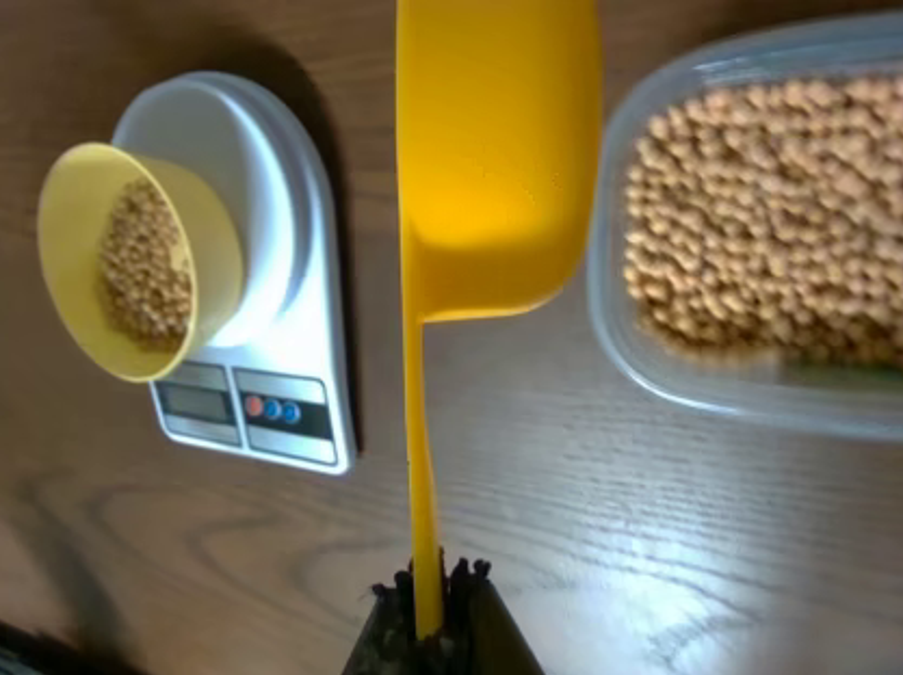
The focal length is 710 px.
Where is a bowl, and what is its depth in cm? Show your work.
Position in the image: (94, 169)
Opposite edges: (59, 160), (205, 342)
Apparent span = sqrt((205 - 59)**2 + (342 - 160)**2) = 233 px
Physical span ~ 12.1 cm
Distance = focal length * physical span / apparent span = 710 * 12.1 / 233 = 36.9 cm
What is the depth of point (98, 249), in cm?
39.5
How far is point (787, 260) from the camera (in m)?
0.238
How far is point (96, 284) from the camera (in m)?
0.397
